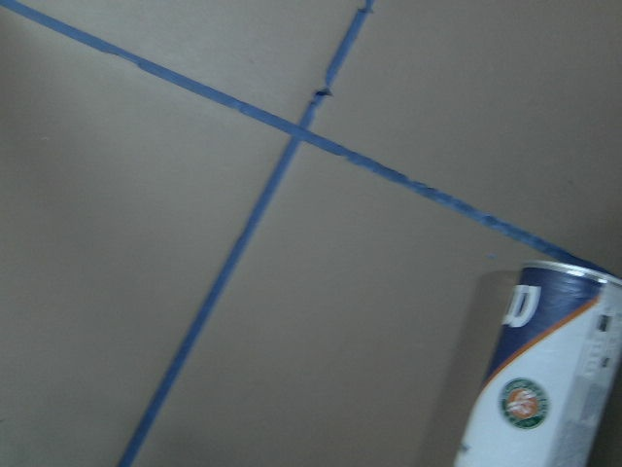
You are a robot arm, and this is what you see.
Question: So is point 259,219 further from the camera than 30 centimetres, would you say? (yes/no)
Answer: Yes.

Question: I want to know how far point 526,394 is from the camera.
Answer: About 29.0 centimetres.

Question: Estimate the real-world distance between point 259,219 and point 162,135.
Answer: About 11.4 centimetres.

